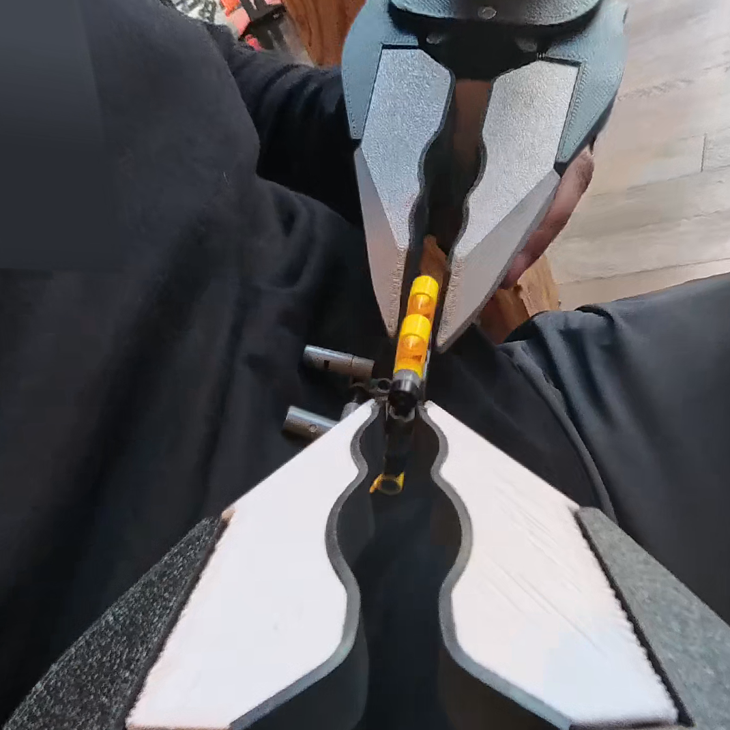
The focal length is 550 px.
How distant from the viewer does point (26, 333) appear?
0.467 ft

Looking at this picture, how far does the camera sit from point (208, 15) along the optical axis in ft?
13.299

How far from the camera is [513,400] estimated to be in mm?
260

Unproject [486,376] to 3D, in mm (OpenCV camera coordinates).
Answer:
(59, 9, 258)

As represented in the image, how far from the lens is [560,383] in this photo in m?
0.304

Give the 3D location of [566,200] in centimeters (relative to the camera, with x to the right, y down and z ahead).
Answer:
(7.8, -5.8, 21.6)

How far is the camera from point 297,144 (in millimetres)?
337

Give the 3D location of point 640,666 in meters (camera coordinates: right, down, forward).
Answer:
(0.035, 0.039, 0.061)

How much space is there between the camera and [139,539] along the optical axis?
0.494 feet

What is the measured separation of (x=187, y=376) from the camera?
0.177 m

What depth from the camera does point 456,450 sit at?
111 millimetres

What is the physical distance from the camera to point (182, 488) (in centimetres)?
16.1
